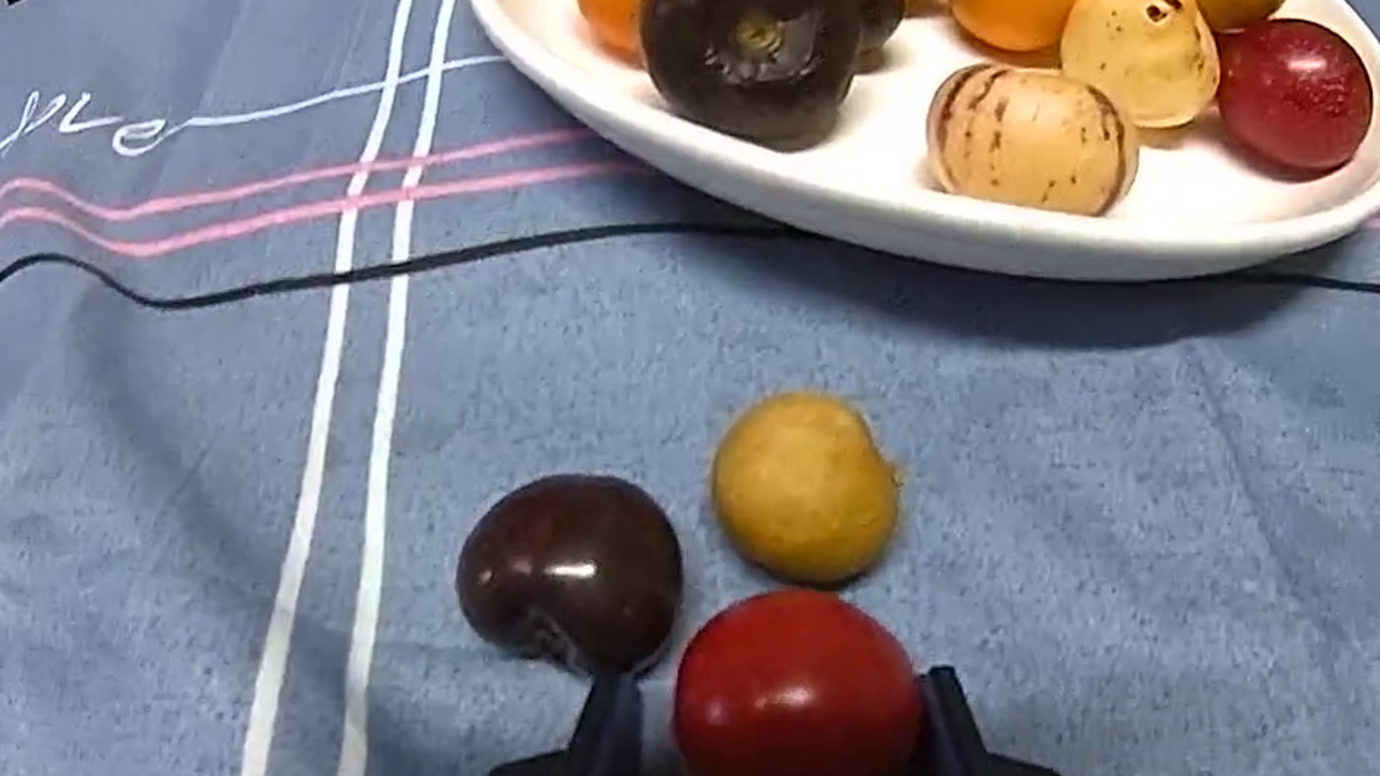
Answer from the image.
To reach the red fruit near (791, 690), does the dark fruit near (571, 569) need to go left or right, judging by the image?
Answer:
Right.
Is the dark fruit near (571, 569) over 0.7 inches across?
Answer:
Yep.
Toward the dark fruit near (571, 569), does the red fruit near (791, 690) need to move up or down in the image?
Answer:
Up.
